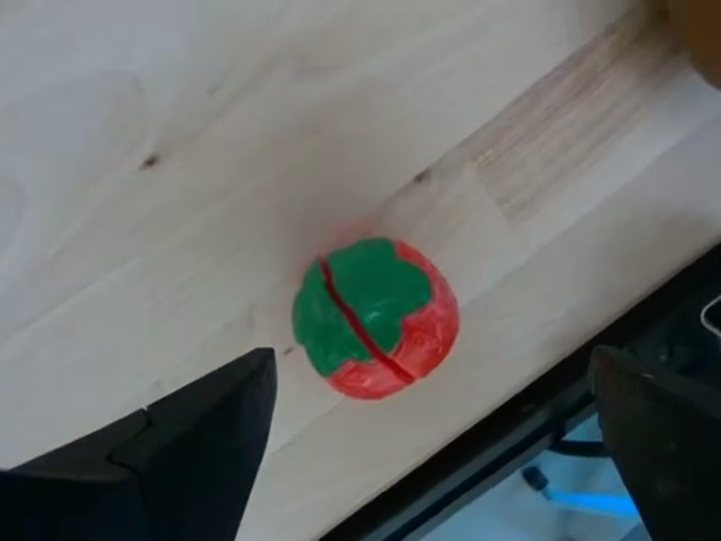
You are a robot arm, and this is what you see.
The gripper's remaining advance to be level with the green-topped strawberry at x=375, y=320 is 1 centimetre.
